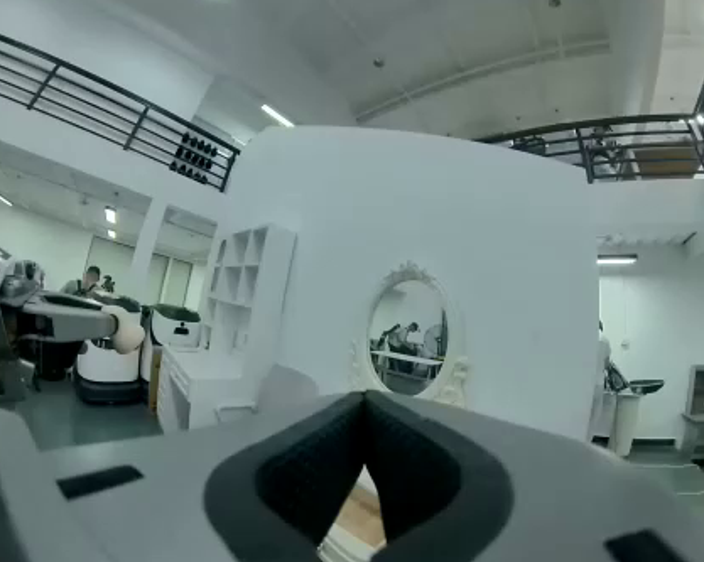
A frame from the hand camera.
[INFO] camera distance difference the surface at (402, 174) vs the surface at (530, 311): 0.57 meters.
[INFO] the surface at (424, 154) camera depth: 1.39 meters.
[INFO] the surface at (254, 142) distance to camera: 3.38 meters.
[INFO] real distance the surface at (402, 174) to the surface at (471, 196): 0.49 meters.
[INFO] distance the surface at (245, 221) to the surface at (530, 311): 2.81 meters.
